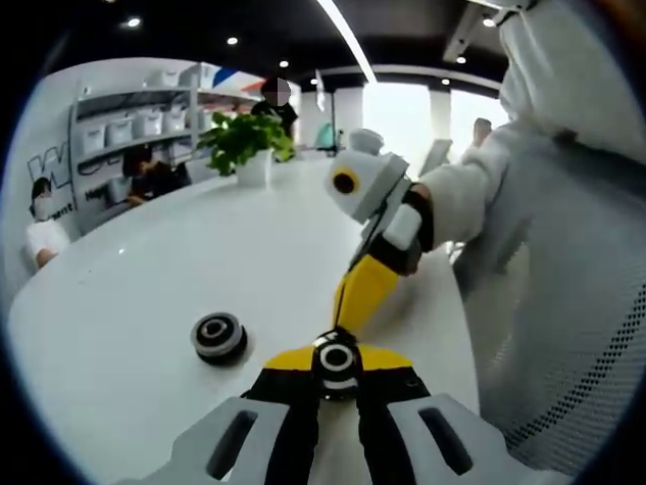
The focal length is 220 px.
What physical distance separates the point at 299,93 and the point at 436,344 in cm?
560.8

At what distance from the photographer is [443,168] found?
20.8cm

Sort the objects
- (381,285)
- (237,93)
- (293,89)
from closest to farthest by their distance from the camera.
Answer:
(381,285) < (237,93) < (293,89)

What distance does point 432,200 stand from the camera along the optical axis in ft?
0.618

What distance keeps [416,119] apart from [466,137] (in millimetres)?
1236

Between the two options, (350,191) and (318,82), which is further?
(318,82)

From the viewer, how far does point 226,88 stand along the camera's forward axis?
259.5 cm

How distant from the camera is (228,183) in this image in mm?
899

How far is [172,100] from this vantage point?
1.681 meters

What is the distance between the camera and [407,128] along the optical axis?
415.9cm

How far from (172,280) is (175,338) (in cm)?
10.7

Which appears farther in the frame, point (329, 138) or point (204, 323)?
point (329, 138)

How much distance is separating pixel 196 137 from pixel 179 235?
2229 mm

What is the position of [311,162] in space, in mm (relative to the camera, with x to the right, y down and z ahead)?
(-80, -553, 1434)

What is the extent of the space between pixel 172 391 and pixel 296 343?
0.105 meters

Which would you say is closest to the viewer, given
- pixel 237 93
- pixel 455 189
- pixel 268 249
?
pixel 455 189

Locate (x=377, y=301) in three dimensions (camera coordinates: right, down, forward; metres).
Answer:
(0.034, 0.037, 0.130)

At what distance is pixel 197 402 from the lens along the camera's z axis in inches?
3.72

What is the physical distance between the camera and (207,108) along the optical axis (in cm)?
235.2

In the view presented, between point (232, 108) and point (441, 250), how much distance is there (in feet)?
11.936

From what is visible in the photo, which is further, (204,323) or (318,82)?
(318,82)

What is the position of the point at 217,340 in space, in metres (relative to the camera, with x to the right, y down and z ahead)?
(-0.073, 0.067, 0.126)

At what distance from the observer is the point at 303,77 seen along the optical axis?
3651mm
